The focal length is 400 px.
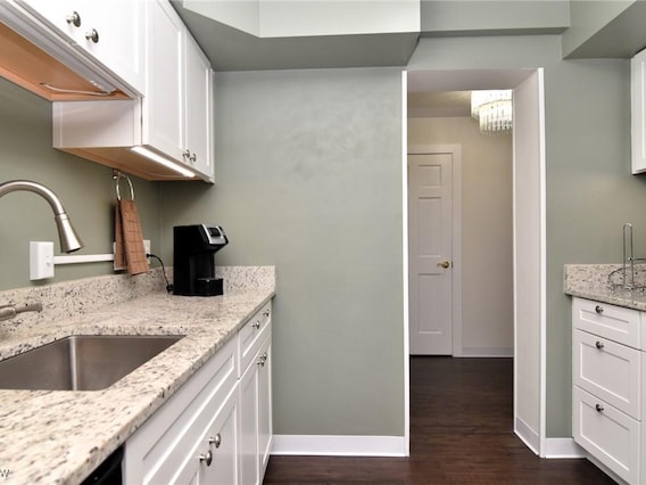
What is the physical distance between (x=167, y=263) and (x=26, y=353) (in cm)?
121

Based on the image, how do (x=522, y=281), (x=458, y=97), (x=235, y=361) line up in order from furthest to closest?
(x=458, y=97) > (x=522, y=281) > (x=235, y=361)

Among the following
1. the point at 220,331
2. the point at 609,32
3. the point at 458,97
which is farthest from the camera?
the point at 458,97

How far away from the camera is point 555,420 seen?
86.1 inches

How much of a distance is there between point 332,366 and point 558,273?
1322mm

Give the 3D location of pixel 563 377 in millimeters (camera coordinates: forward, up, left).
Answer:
(2186, -726, -1292)

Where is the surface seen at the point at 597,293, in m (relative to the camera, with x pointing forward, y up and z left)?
(1.99, -0.25, -1.34)

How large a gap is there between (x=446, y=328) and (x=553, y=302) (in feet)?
6.06

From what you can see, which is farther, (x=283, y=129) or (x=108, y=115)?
(x=283, y=129)

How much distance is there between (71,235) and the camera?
0.90 meters

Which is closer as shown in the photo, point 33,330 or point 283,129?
point 33,330

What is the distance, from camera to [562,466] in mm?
2096

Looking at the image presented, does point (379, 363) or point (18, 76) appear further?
point (379, 363)

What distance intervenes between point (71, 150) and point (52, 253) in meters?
0.37

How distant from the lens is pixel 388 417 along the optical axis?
2188 mm

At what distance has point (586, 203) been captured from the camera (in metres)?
2.19

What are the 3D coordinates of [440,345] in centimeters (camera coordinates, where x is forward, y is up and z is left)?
(396, -101, -116)

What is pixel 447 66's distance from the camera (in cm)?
216

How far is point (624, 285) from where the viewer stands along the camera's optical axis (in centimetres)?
215

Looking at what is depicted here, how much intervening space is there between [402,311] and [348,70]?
1.36 metres

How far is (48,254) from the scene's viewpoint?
124 cm

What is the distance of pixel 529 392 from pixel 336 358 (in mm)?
1116

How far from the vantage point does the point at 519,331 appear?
7.85 feet
